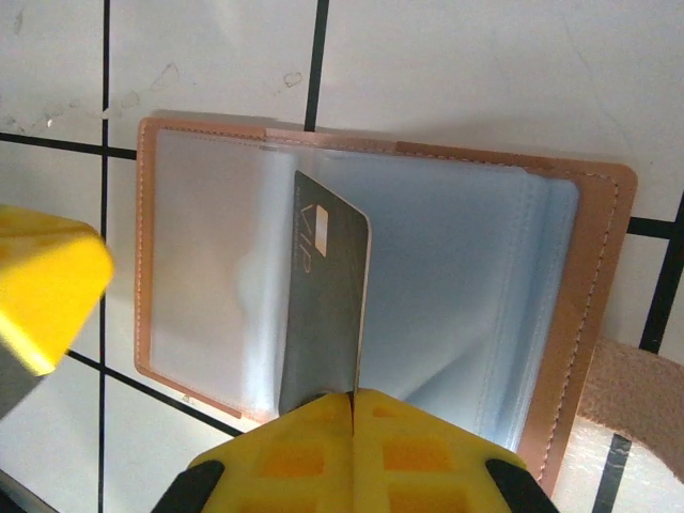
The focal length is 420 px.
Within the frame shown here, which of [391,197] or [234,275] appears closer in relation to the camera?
[391,197]

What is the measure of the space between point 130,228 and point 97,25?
0.083 meters

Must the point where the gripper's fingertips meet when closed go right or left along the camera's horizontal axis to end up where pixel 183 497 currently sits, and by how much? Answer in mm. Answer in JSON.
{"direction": "left", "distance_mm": 23}

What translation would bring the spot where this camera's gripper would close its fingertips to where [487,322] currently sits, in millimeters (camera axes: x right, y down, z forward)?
(35, -19, 14)

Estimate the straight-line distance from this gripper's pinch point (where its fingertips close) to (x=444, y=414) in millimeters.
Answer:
36

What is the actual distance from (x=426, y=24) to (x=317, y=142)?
0.044 metres

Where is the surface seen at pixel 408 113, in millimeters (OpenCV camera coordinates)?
(19, -41, 117)

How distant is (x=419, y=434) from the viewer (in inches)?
2.80

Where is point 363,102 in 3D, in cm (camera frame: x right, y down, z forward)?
(0.6, -4.6, 12.3)

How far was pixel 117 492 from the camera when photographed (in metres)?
0.204

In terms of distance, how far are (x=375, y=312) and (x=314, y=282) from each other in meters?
0.020

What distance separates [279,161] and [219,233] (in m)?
0.035

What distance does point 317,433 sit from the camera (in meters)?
0.072

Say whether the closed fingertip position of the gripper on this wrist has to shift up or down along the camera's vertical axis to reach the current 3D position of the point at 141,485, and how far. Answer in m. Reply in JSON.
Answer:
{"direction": "down", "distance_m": 0.070}

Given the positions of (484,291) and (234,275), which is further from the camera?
(234,275)

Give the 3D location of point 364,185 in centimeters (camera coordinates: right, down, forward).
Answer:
(0.7, -2.2, 12.2)

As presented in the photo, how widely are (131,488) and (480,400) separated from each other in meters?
0.176

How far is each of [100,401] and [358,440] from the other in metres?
0.181

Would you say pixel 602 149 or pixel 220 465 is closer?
pixel 220 465

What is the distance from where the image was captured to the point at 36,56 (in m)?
0.190

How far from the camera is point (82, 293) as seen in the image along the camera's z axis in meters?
0.123

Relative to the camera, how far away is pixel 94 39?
0.171 meters

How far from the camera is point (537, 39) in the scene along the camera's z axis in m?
0.101

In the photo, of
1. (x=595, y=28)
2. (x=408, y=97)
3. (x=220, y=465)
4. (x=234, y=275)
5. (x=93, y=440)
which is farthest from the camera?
(x=93, y=440)

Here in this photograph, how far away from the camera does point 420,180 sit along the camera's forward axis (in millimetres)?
115

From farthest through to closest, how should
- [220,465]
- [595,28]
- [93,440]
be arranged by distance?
[93,440]
[595,28]
[220,465]

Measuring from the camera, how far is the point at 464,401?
0.371 ft
